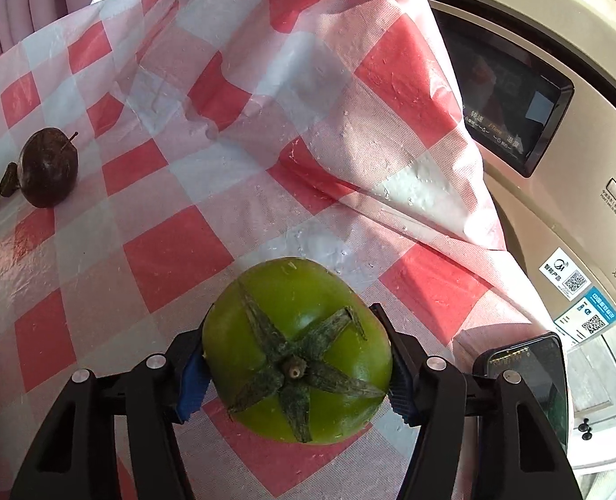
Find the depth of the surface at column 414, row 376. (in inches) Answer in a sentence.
Seen from the camera, the surface at column 414, row 376 lies at a depth of 2.8 inches.
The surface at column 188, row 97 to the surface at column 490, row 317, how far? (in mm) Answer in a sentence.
Going straight from the surface at column 188, row 97 to the surface at column 490, row 317 covers 272 millimetres.
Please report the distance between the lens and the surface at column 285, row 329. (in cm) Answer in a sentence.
The estimated depth of the surface at column 285, row 329 from the camera is 7.1 centimetres.
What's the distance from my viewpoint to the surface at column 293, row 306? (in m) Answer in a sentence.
The depth of the surface at column 293, row 306 is 0.073 metres.
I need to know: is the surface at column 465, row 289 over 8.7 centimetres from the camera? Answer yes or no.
Yes.
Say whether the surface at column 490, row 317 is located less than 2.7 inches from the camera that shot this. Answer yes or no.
No.
